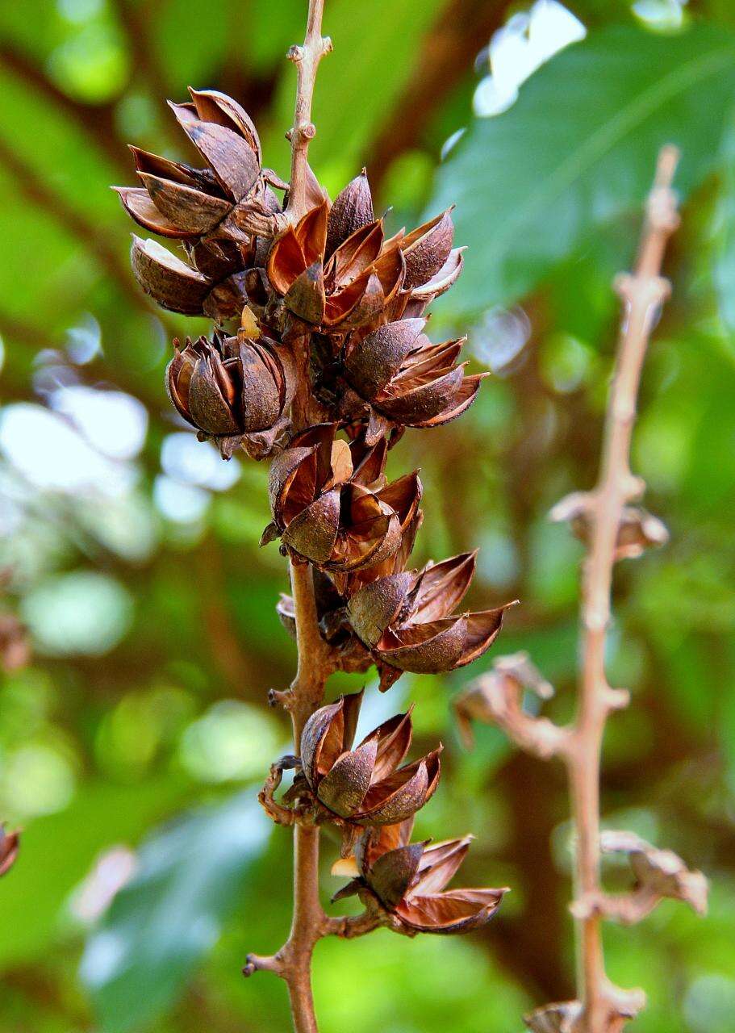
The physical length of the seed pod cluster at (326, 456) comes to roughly 13.2 cm.
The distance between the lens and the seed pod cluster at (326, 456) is 25.2 cm.
